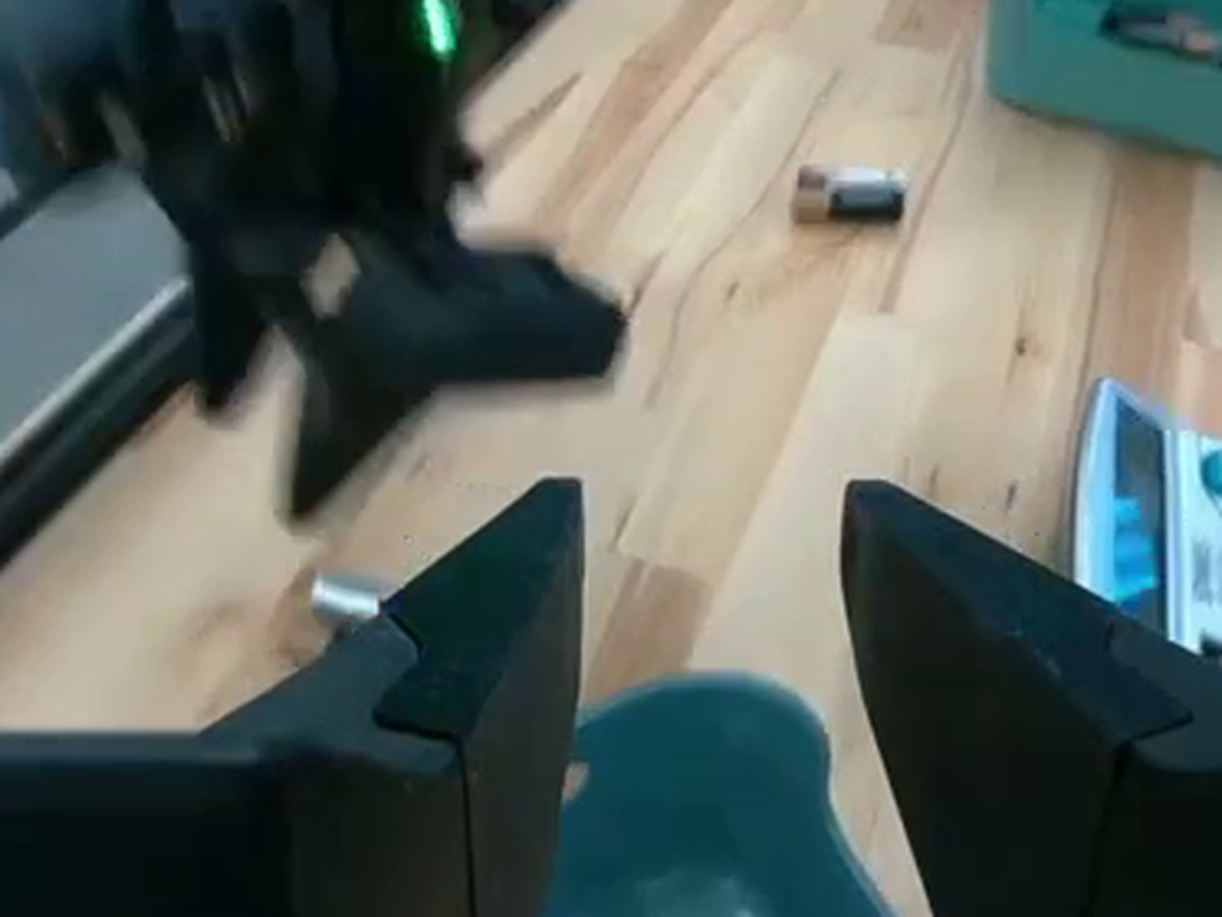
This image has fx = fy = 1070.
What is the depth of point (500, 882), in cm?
6.9
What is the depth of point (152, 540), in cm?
36.5
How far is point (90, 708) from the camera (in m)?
0.321
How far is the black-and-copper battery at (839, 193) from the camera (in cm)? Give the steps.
Real size ≈ 4.9 cm
Opposite edges: (793, 193), (905, 193)
Size in the image = 905 - 793 = 112 px
Distance = focal length · real size / size in the image = 1070 · 4.9 / 112 = 46.8 cm
